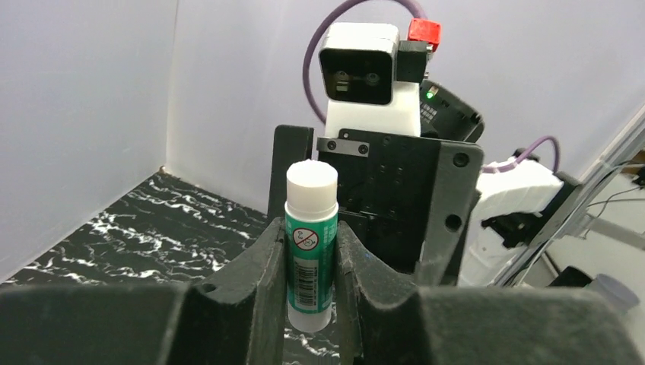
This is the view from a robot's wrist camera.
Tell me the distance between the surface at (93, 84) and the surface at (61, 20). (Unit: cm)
12
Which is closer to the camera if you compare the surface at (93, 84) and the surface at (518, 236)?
surface at (518, 236)
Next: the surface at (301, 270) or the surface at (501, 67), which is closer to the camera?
surface at (301, 270)
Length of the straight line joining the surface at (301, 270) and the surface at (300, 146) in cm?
9
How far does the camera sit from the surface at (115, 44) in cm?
61
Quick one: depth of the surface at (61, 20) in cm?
49
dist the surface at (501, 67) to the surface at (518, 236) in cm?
39
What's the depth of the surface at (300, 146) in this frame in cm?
19
